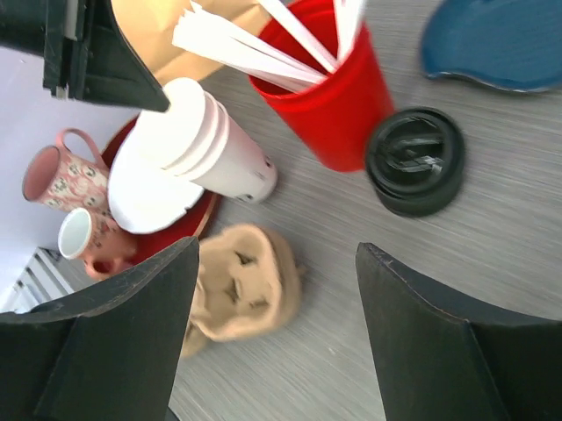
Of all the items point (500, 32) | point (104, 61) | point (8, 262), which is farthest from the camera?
point (8, 262)

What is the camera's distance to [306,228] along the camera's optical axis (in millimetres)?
401

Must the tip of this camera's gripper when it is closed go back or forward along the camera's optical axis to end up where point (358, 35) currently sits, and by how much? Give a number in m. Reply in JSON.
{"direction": "forward", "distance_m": 0.111}

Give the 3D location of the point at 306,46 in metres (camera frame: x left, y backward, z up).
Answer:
(-0.022, -0.314, 0.150)

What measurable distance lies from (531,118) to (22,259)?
814mm

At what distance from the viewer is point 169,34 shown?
0.49 metres

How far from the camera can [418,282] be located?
0.10 m

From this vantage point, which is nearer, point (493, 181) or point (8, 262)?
point (493, 181)

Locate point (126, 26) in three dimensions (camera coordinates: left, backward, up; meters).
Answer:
(0.217, -0.475, 0.256)

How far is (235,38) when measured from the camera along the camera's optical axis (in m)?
0.29

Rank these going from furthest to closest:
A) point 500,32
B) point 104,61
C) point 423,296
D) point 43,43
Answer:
1. point 500,32
2. point 104,61
3. point 43,43
4. point 423,296

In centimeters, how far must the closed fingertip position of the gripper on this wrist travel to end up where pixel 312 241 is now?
24.8

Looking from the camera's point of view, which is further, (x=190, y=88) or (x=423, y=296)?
(x=190, y=88)

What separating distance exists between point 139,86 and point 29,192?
311 millimetres

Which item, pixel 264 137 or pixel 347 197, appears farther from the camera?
pixel 264 137

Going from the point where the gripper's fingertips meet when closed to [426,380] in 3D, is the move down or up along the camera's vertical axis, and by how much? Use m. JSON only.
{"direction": "down", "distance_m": 0.022}

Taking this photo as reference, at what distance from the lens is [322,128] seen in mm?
315

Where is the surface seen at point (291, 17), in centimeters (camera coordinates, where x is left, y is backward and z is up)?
(-0.8, -30.5, 17.2)

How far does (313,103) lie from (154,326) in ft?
0.74

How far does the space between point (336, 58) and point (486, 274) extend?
0.25 m

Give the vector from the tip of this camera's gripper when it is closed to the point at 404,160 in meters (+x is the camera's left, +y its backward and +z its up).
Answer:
(-0.110, -0.153, 0.062)

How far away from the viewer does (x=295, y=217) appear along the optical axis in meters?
0.41

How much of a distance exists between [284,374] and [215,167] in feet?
0.74

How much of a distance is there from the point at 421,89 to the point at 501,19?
0.10 metres

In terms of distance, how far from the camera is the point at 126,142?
1.797 ft

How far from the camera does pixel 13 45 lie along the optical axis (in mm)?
247

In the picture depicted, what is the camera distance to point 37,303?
60.5cm
